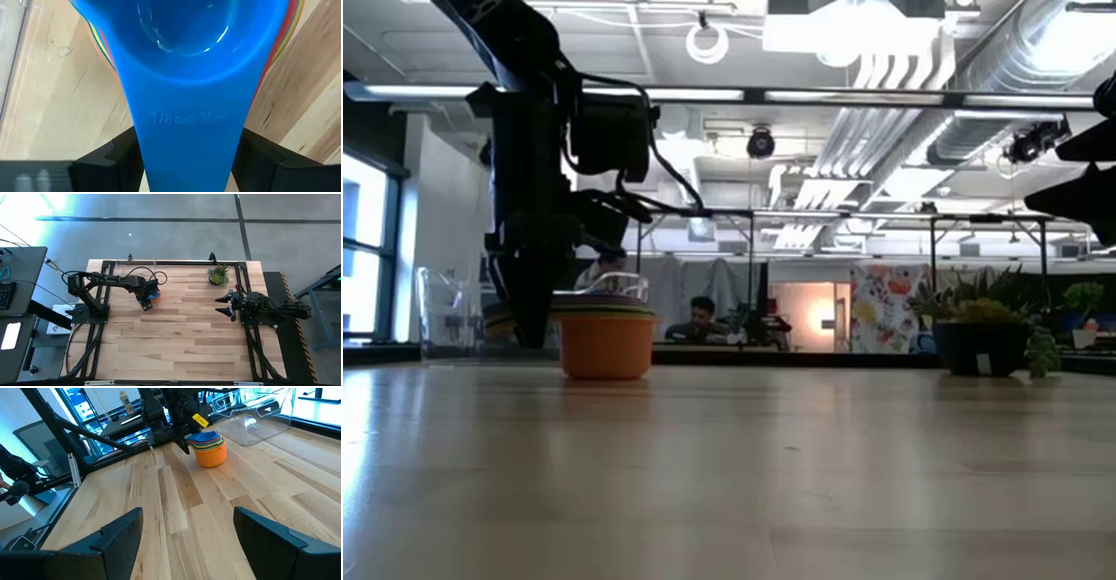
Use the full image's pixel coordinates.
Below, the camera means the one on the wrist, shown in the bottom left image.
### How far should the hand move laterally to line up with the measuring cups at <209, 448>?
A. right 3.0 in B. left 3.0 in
A

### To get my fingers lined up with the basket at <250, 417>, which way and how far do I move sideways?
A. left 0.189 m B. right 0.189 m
B

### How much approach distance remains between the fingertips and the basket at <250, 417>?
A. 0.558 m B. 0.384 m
B

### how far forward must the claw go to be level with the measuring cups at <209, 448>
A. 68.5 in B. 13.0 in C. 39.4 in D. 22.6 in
B

